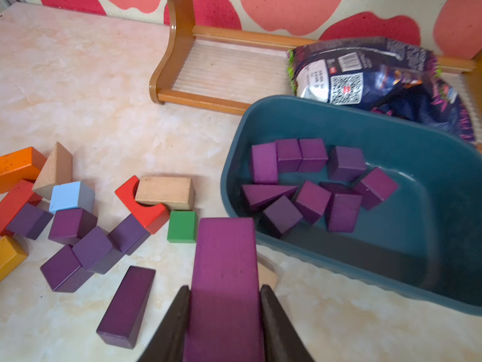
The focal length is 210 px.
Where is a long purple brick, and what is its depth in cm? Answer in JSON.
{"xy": [224, 345], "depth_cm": 7.3}
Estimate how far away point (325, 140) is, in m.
0.27
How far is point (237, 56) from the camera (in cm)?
39.3
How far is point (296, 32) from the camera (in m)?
0.40
